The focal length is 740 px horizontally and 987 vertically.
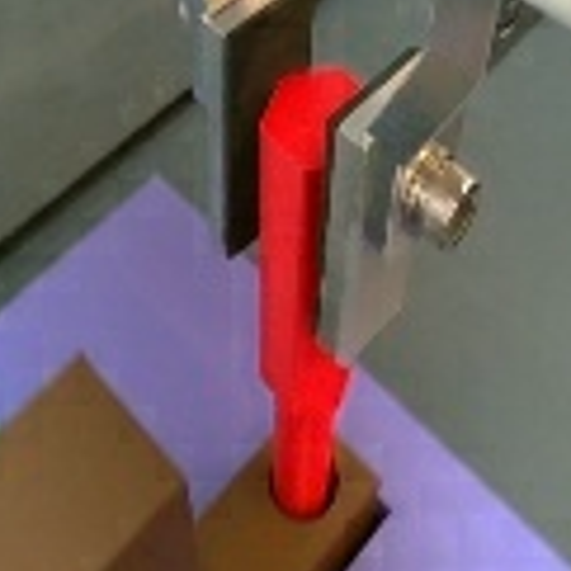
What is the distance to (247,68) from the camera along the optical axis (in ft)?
0.450

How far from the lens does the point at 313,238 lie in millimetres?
140

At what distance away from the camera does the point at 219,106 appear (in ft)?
0.450

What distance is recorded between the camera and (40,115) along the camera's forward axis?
0.344 m

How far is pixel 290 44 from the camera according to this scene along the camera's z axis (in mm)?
143

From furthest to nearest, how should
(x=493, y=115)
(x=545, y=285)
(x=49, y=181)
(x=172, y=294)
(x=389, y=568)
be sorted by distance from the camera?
(x=493, y=115) > (x=49, y=181) > (x=545, y=285) > (x=172, y=294) > (x=389, y=568)

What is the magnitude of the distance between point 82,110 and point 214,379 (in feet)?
0.549

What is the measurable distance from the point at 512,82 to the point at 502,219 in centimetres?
7.8

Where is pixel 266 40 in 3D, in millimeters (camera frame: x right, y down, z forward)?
(-4, -33, 138)

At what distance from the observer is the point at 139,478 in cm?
11.9

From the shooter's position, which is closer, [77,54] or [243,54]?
[243,54]

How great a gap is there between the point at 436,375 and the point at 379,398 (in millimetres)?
79

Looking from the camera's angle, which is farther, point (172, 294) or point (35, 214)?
point (35, 214)

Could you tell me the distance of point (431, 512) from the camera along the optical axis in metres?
0.204

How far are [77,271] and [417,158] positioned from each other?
16.6 centimetres

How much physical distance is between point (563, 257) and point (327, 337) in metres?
0.223

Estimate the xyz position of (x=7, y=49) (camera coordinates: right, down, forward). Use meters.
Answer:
(-0.125, -0.079, 0.337)

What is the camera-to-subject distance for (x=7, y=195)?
33.4cm

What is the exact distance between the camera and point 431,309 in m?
0.316

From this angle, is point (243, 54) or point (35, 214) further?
point (35, 214)

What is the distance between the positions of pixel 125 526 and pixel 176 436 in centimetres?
10.5

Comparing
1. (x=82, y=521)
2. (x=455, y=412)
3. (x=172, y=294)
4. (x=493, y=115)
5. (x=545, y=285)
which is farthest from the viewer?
(x=493, y=115)

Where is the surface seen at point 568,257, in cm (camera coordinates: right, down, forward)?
(12.3, -0.8, 33.0)
